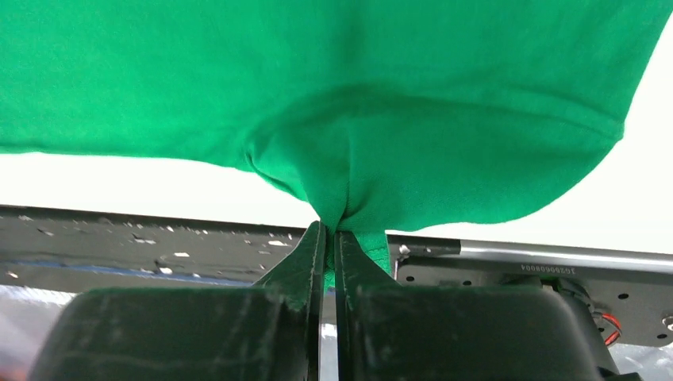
Q1. Distance, the spot at x=26, y=220 to the spot at x=560, y=204, in inches?
A1. 16.5 in

Q2. Is the spot at x=26, y=220 or the spot at x=551, y=271 the nearer one?
A2. the spot at x=551, y=271

Q3. Which is nearer to the camera, would you say: the spot at x=402, y=281 or the spot at x=560, y=204?
A3. the spot at x=560, y=204

Q4. Calculate the distance from the spot at x=402, y=281 to the spot at x=100, y=160. (in inches)
A4. 9.3 in

Q5. Tell me which of the spot at x=3, y=239 and the spot at x=428, y=175 sits nearer to the lens.
A5. the spot at x=428, y=175

